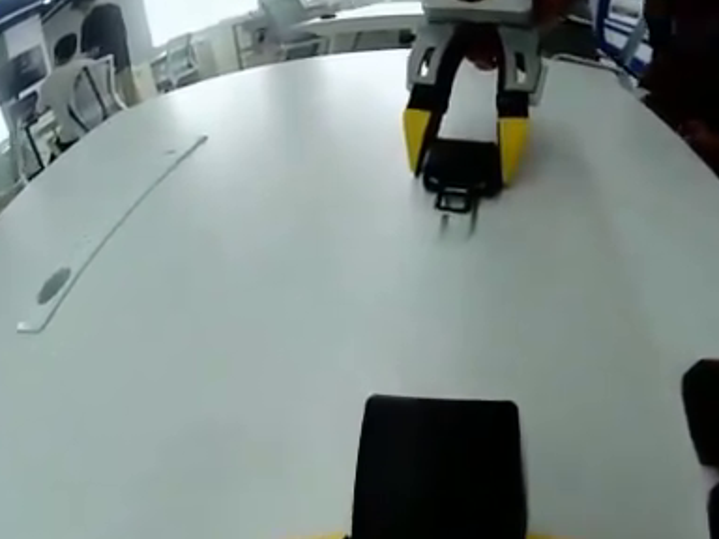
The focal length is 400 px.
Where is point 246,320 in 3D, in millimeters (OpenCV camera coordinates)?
(-60, 25, 201)

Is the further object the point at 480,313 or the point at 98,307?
the point at 98,307

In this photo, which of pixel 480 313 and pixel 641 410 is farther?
pixel 480 313

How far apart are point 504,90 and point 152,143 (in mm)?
480

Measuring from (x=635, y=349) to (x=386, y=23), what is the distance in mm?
2189

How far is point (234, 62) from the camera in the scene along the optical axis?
4.132m

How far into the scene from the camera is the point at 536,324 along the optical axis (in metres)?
0.172

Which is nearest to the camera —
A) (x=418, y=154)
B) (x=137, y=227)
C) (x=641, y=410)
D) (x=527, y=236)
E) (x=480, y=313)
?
(x=641, y=410)

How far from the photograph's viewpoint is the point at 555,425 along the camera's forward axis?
0.133m

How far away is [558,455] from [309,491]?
96 millimetres

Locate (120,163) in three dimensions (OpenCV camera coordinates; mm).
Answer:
(-339, -164, 476)

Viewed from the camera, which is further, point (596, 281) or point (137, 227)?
point (137, 227)

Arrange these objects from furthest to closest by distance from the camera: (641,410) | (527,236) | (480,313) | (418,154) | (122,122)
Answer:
(122,122) → (418,154) → (527,236) → (480,313) → (641,410)

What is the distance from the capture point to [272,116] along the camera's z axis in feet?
1.516

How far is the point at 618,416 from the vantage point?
0.129 m

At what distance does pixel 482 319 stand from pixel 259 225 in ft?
0.539

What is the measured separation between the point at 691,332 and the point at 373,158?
0.263 metres

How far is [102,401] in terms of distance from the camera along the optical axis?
0.580 ft

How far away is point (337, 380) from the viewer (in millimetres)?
165

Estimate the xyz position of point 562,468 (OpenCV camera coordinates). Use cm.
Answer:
(7.4, 7.2, 11.9)

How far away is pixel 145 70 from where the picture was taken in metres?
3.107

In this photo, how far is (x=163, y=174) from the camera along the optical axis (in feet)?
1.282

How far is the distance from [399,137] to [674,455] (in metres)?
0.324
